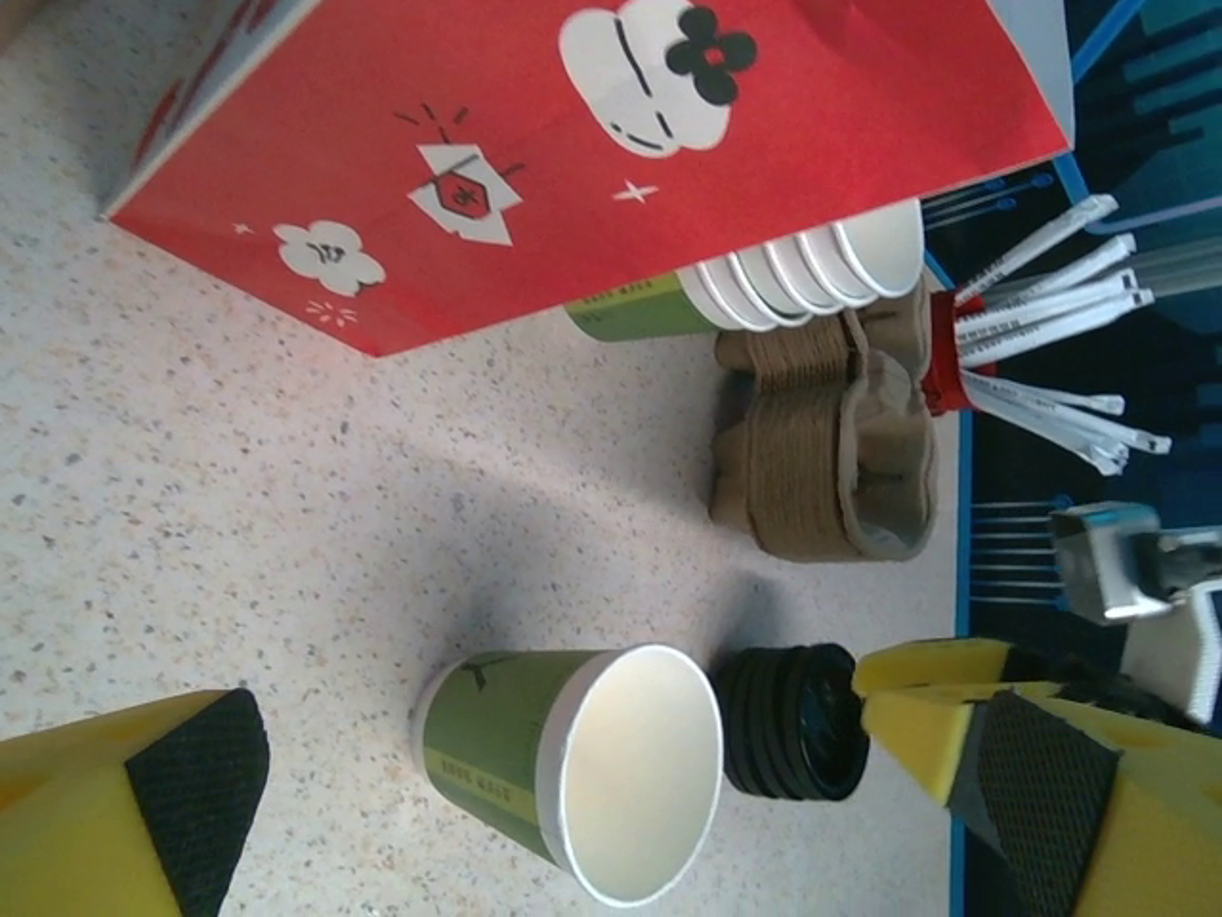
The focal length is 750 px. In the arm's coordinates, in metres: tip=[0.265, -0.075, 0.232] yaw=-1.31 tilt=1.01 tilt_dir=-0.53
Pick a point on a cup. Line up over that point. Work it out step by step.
Cup: at (617, 807)
Where the gripper would land: (117, 634)
Gap right in the picture ~ 0.159 m
Gap up in the picture ~ -0.069 m
Picture right, in the arm's axes = (cos(yaw), sin(yaw)) = (cos(-1.31), sin(-1.31)) = (0.258, -0.966)
Picture up, in the arm's axes = (-sin(yaw), cos(yaw)) = (0.966, 0.258)
Move = gap right * picture right + gap up * picture up = 0.159 * (0.258, -0.966) + (-0.069) * (0.966, 0.258) = (-0.026, -0.171) m
Goal = tip + move = (0.265, -0.075) + (-0.026, -0.171) = (0.239, -0.246) m
Distance to move = sqrt((-0.026)**2 + (-0.171)**2) = 0.173 m
Lined up to begin with (within 0.02 m)? 0.173 >= 0.02, so no
